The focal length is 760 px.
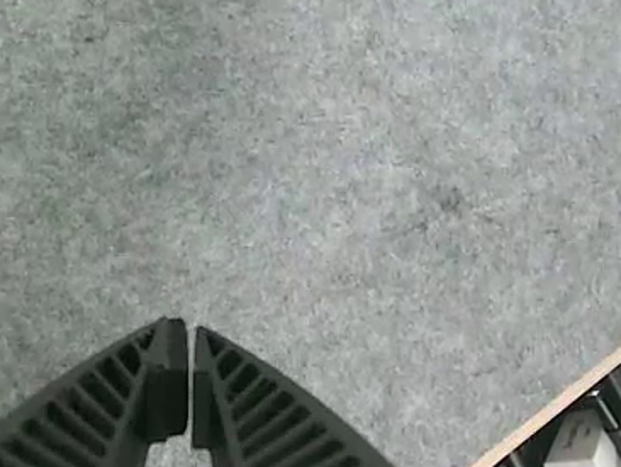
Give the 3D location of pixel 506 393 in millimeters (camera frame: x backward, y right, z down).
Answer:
(-346, 85, 69)

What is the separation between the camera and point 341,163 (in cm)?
33.2

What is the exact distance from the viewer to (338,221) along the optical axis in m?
0.328

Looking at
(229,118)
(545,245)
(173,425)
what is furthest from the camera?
(545,245)

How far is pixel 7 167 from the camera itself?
28.0cm

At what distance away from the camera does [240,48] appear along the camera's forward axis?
0.321 metres

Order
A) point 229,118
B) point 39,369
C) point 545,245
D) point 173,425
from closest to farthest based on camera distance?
point 173,425 → point 39,369 → point 229,118 → point 545,245

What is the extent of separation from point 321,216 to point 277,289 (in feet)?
0.121

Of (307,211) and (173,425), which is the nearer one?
(173,425)

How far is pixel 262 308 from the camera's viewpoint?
0.310 meters

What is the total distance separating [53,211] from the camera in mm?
284

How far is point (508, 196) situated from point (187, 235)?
0.151 metres

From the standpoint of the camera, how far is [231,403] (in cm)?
11.3

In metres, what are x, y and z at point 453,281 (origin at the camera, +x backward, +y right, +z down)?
(-0.344, 0.063, 0.021)

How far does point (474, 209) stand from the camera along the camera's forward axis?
35.3 centimetres

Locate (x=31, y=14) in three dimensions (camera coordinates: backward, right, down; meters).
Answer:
(-0.290, -0.109, -0.086)

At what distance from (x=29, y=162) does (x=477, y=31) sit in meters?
0.213

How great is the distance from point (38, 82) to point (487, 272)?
0.685 feet

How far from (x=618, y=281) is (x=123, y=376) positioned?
0.311m

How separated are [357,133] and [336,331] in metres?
0.087

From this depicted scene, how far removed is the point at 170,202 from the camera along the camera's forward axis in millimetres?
302

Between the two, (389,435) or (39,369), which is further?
(389,435)

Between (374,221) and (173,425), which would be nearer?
(173,425)
